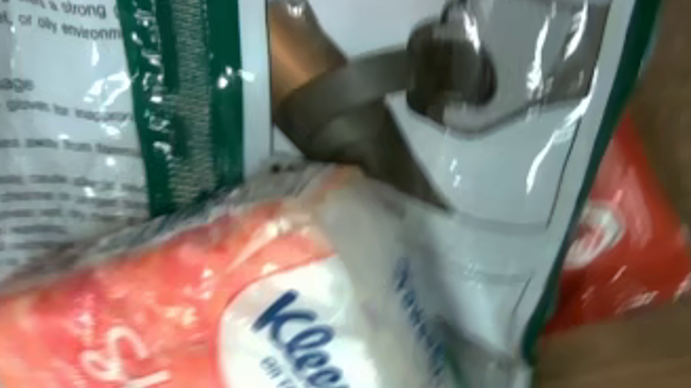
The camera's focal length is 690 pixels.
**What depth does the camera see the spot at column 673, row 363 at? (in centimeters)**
14.4 cm

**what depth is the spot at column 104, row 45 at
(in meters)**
0.116 m

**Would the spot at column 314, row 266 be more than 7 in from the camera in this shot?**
Nope

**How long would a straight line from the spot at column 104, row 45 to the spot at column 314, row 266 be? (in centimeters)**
5.3 cm

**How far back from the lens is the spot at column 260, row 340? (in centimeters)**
10.0 cm

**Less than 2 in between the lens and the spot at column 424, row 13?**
Nope

